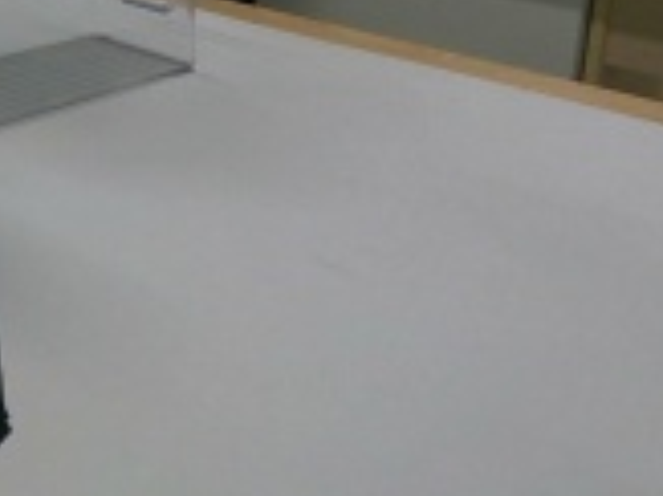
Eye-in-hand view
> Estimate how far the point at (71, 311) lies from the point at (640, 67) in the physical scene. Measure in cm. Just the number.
142.5
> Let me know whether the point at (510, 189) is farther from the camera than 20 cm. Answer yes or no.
yes
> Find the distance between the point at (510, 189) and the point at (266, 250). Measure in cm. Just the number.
11.3
